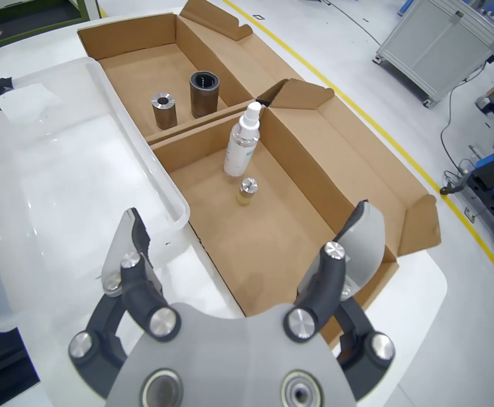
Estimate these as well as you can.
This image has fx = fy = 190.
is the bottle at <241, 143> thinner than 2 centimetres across No
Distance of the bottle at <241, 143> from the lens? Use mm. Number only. 253
